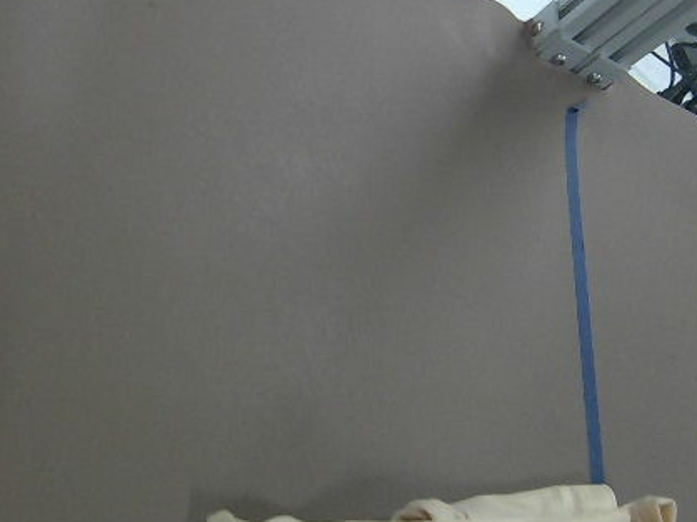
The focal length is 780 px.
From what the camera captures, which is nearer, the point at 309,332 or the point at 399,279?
the point at 309,332

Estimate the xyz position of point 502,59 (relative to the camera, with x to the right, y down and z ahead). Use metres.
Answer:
(0.099, -0.130, 0.512)

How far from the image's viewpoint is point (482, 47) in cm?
50.7

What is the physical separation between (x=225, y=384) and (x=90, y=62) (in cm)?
15.9

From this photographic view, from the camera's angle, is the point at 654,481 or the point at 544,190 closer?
the point at 654,481

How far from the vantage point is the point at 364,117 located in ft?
1.400

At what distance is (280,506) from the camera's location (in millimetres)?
315

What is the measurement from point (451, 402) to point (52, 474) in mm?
191

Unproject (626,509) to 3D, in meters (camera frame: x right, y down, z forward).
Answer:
(0.144, 0.129, 0.410)

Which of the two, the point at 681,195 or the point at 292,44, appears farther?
the point at 681,195

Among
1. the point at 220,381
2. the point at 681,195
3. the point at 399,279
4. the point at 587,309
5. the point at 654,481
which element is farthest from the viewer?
the point at 681,195

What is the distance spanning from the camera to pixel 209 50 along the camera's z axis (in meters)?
0.388

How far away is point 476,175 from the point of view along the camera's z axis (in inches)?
17.95

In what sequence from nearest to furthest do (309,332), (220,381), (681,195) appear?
1. (220,381)
2. (309,332)
3. (681,195)

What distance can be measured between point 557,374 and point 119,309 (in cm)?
24.1

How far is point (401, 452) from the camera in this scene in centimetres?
35.5

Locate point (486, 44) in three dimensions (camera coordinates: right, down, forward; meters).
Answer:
(0.088, -0.139, 0.510)

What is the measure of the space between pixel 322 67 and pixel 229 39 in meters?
0.055

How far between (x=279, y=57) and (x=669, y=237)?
0.293 meters

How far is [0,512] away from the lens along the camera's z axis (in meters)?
0.259

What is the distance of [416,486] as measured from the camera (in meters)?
0.353

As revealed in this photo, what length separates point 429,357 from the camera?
38.6 centimetres

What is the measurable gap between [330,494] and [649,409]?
0.220 meters
